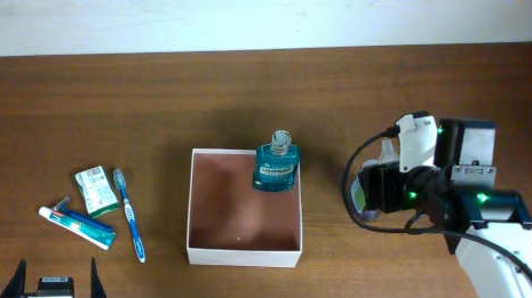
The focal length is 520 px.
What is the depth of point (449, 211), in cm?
56.1
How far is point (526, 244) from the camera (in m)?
0.511
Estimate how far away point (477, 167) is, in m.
0.594
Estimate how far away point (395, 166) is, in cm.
71.6
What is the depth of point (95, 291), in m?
0.720
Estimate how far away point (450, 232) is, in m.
0.575
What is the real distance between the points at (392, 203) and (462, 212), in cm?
18.0
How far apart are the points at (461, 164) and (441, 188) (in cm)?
4.6
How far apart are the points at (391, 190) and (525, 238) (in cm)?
22.0
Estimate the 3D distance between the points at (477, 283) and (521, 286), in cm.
5.3
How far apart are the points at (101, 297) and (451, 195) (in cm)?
46.0
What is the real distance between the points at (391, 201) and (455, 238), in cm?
16.9
